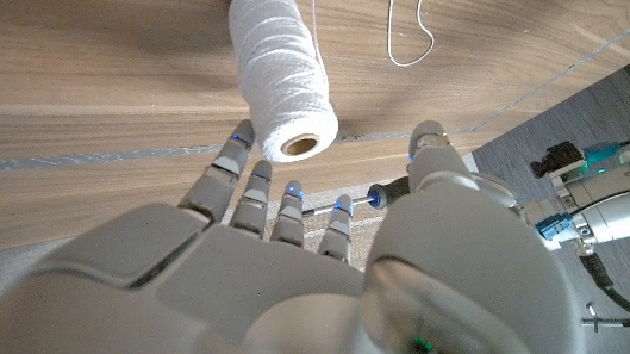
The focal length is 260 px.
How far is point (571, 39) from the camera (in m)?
0.383
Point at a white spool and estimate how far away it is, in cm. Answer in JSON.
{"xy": [282, 73], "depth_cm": 15.1}
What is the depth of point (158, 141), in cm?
28.8
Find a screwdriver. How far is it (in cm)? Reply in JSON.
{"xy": [382, 194], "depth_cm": 33.4}
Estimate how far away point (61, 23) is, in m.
0.155
